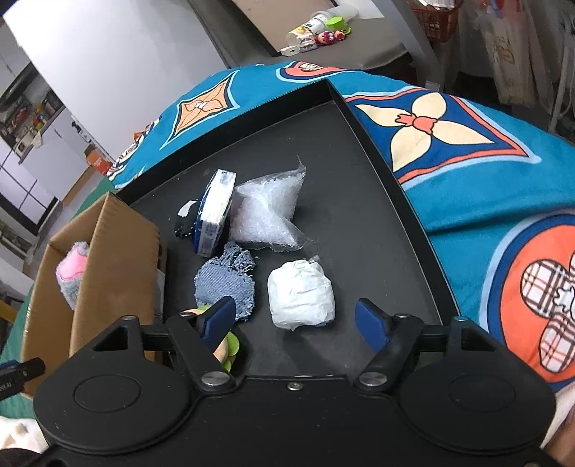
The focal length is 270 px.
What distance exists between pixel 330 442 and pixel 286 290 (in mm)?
131

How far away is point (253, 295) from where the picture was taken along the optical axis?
19.9 centimetres

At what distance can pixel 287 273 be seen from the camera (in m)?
0.17

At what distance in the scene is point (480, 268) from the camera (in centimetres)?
15.9

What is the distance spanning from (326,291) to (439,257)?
89mm

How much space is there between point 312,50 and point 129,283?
2.094 ft

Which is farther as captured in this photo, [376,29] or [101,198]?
[376,29]

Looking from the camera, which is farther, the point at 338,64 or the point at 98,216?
the point at 338,64

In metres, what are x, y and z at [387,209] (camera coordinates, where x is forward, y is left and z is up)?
(0.206, -0.074, 0.021)

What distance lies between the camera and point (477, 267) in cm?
16.0

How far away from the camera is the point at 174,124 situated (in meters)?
0.49

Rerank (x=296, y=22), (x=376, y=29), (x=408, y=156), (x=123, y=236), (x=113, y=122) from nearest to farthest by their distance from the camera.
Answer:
(x=123, y=236)
(x=408, y=156)
(x=376, y=29)
(x=296, y=22)
(x=113, y=122)

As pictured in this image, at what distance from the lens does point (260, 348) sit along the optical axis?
7.21 inches

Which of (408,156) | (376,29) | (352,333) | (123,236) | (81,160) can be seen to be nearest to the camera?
(352,333)

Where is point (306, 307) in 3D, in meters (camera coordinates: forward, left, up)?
(0.163, -0.007, -0.045)

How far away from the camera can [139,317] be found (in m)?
0.19

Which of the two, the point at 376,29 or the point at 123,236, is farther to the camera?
the point at 376,29

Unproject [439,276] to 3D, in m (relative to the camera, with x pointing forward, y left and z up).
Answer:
(0.143, -0.087, -0.024)

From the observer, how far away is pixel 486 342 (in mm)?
66

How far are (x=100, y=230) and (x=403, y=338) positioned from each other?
0.23 m

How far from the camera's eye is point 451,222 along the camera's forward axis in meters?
0.18

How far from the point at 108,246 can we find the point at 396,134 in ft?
0.94

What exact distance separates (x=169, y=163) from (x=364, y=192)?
27.4 cm
